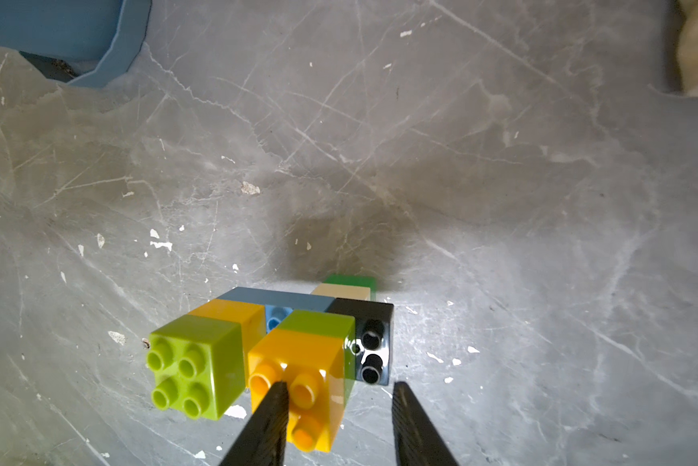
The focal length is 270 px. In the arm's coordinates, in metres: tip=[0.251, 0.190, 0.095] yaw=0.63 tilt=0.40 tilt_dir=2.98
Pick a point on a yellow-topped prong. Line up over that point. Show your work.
Yellow-topped prong: pixel (296, 366)
Going straight down, the gripper lands at: (338, 395)
Error right in the picture ≈ -0.013 m
Error up in the picture ≈ 0.013 m
Picture right, in the arm's axes = (cos(yaw), sin(yaw)) = (cos(0.63), sin(0.63)) = (0.808, 0.589)
Picture up, in the arm's axes = (-sin(yaw), cos(yaw)) = (-0.589, 0.808)
Move = error right × picture right + error up × picture up = -0.013 × (0.808, 0.589) + 0.013 × (-0.589, 0.808) = (-0.018, 0.003) m
Target = tip + move = (0.251, 0.190) + (-0.018, 0.003) = (0.233, 0.193) m
Length of the move = √((-0.018)² + 0.003²) = 0.018 m
Lined up already (within 0.02 m)? 0.018 < 0.02, so yes
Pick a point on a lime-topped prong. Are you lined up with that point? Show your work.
Lime-topped prong: pixel (196, 366)
Going straight down, the gripper lands at: (338, 395)
Error right in the picture ≈ -0.053 m
Error up in the picture ≈ 0.005 m
Picture right, in the arm's axes = (cos(yaw), sin(yaw)) = (cos(0.63), sin(0.63)) = (0.808, 0.589)
Picture up, in the arm's axes = (-sin(yaw), cos(yaw)) = (-0.589, 0.808)
Move = error right × picture right + error up × picture up = -0.053 × (0.808, 0.589) + 0.005 × (-0.589, 0.808) = (-0.046, -0.027) m
Target = tip + move = (0.251, 0.190) + (-0.046, -0.027) = (0.205, 0.163) m
Length of the move = √((-0.046)² + (-0.027)²) = 0.053 m
Lined up (within 0.02 m)? 0.053 ≥ 0.02, so no
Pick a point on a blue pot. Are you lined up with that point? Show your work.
Blue pot: pixel (45, 33)
Going straight down, the gripper lands at: (338, 395)
Error right in the picture ≈ -0.200 m
Error up in the picture ≈ 0.152 m
Picture right, in the arm's axes = (cos(yaw), sin(yaw)) = (cos(0.63), sin(0.63)) = (0.808, 0.589)
Picture up, in the arm's axes = (-sin(yaw), cos(yaw)) = (-0.589, 0.808)
Move = error right × picture right + error up × picture up = -0.200 × (0.808, 0.589) + 0.152 × (-0.589, 0.808) = (-0.251, 0.005) m
Target = tip + move = (0.251, 0.190) + (-0.251, 0.005) = (0.000, 0.195) m
Length of the move = √((-0.251)² + 0.005²) = 0.251 m
Lined up (within 0.02 m)? 0.251 ≥ 0.02, so no
